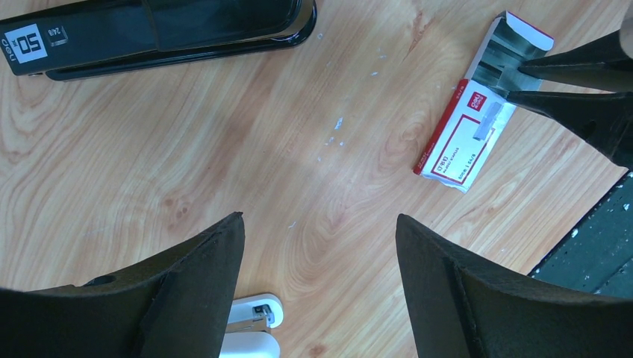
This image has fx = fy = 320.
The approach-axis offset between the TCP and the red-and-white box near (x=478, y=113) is eight centimetres.
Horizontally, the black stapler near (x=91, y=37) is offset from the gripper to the left.
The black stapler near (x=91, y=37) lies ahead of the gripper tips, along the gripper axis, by five centimetres.
